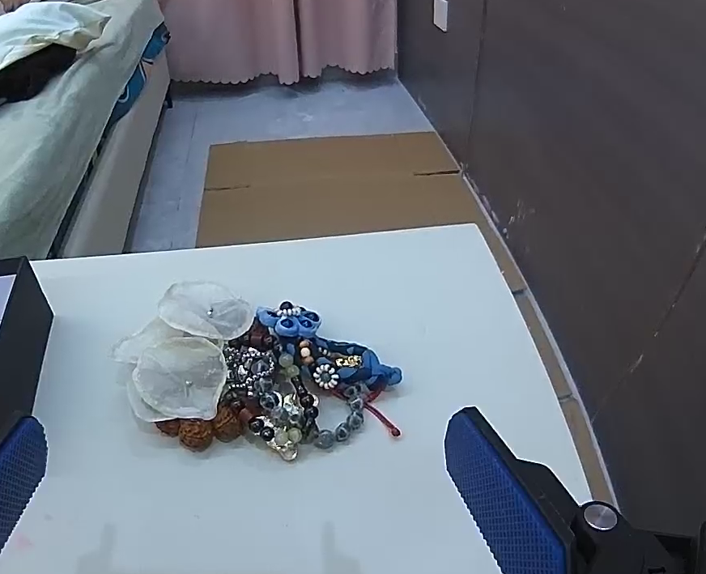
1. Work out how far the surface at (298, 25) is from the camera's viewpoint. Answer in a sentence.
It's roughly 151.3 cm from the lens.
2. At what distance from the camera does the surface at (442, 333) appear? Tell me briefly.
32.7 cm from the camera.
3. how far is the surface at (14, 178) from the surface at (338, 57) in real life
Tell me briefly.
Around 138.9 cm, point to point.
4. Which is farther out, the surface at (167, 543) or the surface at (338, 57)? Answer in a sentence.
The surface at (338, 57) is the farther one.
